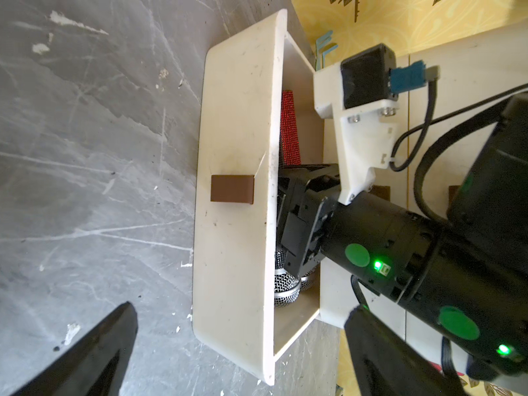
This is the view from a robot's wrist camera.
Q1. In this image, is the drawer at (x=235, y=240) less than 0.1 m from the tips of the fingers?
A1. yes

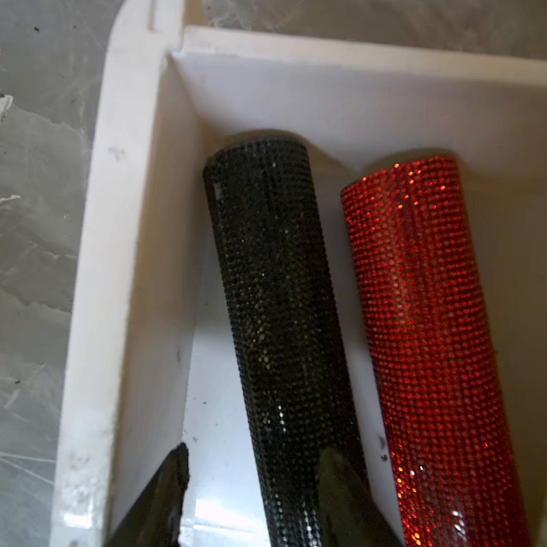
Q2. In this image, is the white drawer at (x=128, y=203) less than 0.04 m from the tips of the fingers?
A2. no

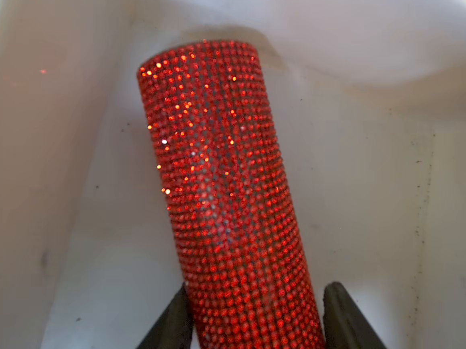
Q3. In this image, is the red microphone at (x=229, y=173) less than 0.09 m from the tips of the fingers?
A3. yes

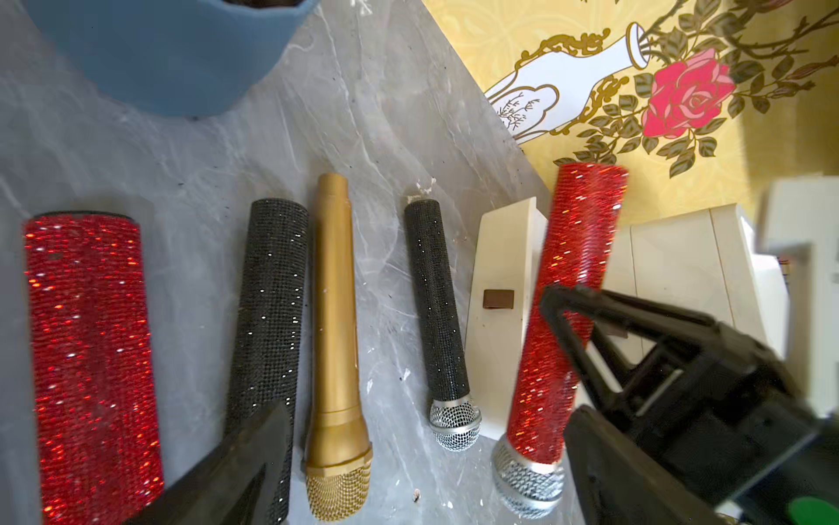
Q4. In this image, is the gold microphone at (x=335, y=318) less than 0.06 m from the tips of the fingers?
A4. no

